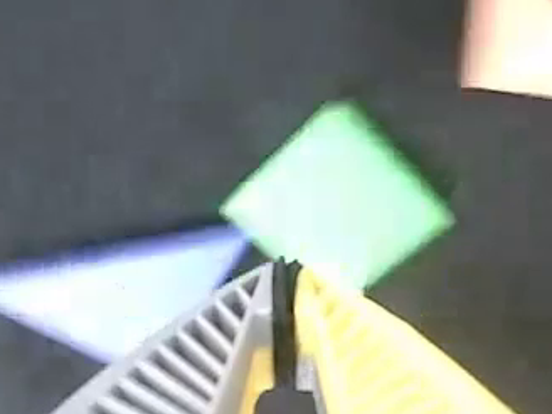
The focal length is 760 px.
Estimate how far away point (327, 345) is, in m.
0.11
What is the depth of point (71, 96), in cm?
16.8
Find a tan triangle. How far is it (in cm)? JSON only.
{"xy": [532, 42], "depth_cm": 15.5}
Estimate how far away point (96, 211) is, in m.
0.18
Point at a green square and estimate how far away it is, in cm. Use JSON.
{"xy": [337, 206], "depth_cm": 16.4}
